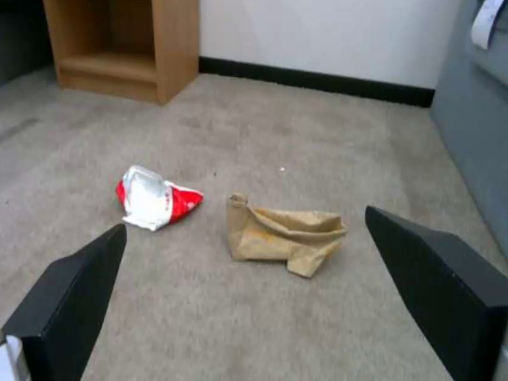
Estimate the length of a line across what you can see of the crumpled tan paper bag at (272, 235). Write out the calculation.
Actual size ~ 17.0 cm
Endpoints: (226, 226), (335, 248)
Size in the image = sqrt((335 - 226)**2 + (248 - 226)**2) = 111 px
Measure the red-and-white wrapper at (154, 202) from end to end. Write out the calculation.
Actual size ~ 13.5 cm
Endpoints: (116, 186), (184, 216)
Size in the image = sqrt((184 - 116)**2 + (216 - 186)**2) = 74 px
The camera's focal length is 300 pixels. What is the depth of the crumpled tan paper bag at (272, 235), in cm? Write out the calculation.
Depth = focal length * actual size / size in the image = 300 * 17.0 / 111 = 45.9 cm
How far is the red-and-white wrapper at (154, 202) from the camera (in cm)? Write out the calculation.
Depth = focal length * actual size / size in the image = 300 * 13.5 / 74 = 54.7 cm
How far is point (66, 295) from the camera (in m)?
0.08
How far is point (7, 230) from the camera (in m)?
0.51
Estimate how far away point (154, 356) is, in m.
0.36
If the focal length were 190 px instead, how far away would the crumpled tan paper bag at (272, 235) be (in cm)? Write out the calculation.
Depth = focal length * actual size / size in the image = 190 * 17.0 / 111 = 29.1 cm
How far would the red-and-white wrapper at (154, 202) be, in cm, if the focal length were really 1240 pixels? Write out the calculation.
Depth = focal length * actual size / size in the image = 1240 * 13.5 / 74 = 226.2 cm
